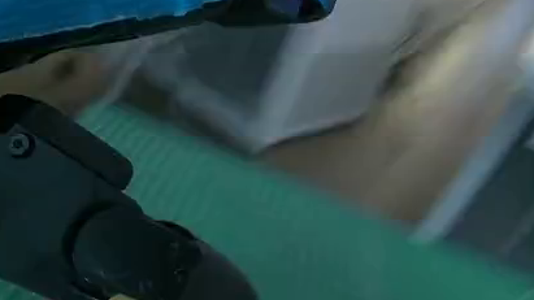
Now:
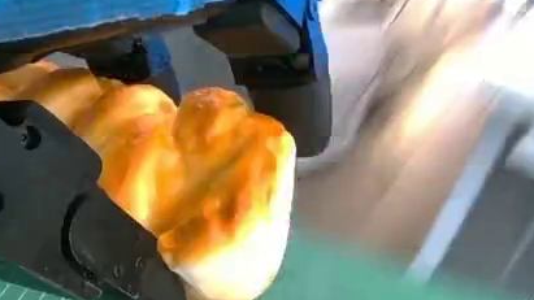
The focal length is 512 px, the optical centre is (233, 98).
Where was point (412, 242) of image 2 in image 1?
[419, 209]
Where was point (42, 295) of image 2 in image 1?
hidden
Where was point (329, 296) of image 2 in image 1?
[380, 270]
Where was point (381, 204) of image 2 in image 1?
[392, 171]
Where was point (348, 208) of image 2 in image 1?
[361, 172]
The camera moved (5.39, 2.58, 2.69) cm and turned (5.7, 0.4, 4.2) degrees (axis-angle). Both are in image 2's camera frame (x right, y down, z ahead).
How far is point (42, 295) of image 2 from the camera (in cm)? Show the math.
Match in image 1: hidden, so can't triangulate
Depth by eye ≈ 27.7 cm
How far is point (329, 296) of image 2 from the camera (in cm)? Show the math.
Match in image 1: (380, 270)
Lens distortion: small
With the camera's turn undone = (380, 270) rotated by (-5.7, -0.4, -4.2) degrees = (396, 317)
Parallax in x = 396 - 329 = 67 px
Pixels from centre = 396 - 233 = 163 px
Depth = (focal length · move right - pixels from centre · move ahead) / parallax = (512 · 5.39 - 163 · 2.69) / 67 = (2759.68 - 438.47) / 67 = 2321.21 / 67 = 34.6 cm
